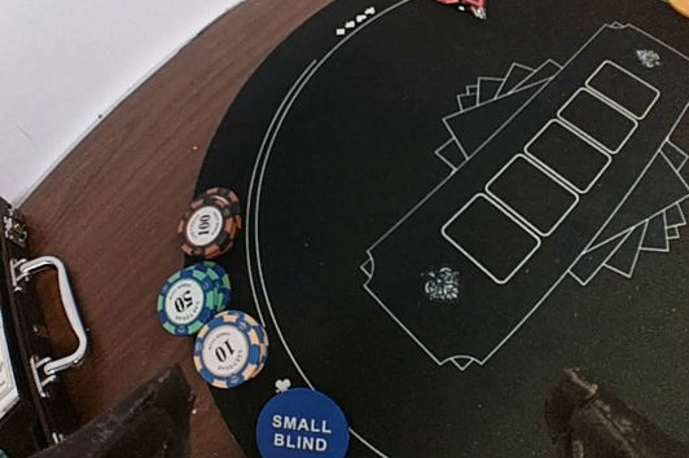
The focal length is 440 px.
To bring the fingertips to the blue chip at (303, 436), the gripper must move 1.3 in left, 4.2 in down and 2.1 in forward.
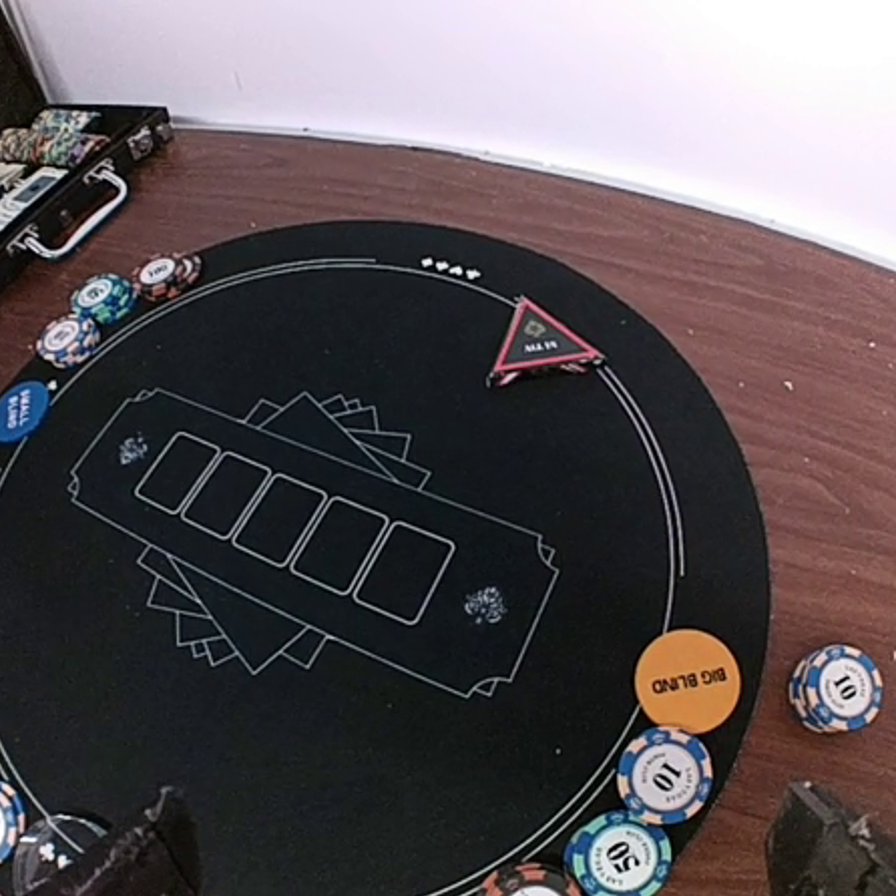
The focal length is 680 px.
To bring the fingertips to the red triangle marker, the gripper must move 1.2 in right, 0.1 in up and 12.5 in forward.
